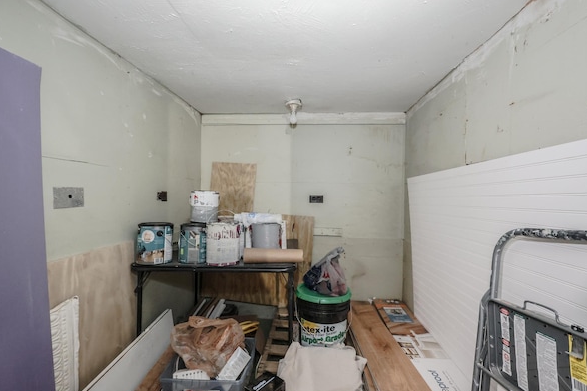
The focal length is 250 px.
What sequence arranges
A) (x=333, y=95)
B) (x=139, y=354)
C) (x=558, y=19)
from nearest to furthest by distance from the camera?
(x=558, y=19) < (x=139, y=354) < (x=333, y=95)

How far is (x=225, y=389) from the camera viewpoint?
4.43ft

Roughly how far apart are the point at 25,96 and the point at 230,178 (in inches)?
67.3

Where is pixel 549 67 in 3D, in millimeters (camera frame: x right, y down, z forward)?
(1013, -507, 975)

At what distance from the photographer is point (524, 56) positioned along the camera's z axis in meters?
1.09

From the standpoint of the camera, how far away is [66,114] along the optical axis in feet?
4.02

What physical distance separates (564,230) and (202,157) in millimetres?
2695

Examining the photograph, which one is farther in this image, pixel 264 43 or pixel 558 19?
pixel 264 43

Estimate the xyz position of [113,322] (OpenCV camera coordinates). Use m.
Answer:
(-1.07, 0.76, 1.51)

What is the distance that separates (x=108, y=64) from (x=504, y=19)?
2.08 metres

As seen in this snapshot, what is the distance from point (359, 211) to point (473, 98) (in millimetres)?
1410

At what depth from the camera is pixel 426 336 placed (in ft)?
6.06

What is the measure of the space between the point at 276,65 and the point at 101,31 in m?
0.93

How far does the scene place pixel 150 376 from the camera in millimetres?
1514

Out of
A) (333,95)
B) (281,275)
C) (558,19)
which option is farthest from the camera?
(281,275)

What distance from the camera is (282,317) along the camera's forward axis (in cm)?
236

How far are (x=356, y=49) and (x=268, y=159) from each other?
1463mm

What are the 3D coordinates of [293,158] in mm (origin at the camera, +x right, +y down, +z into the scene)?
(8, -393, 2638)

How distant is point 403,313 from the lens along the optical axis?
2231 millimetres

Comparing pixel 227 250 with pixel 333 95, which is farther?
pixel 333 95

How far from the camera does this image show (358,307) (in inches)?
94.9

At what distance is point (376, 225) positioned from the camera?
2.58m

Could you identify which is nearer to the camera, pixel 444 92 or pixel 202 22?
pixel 202 22
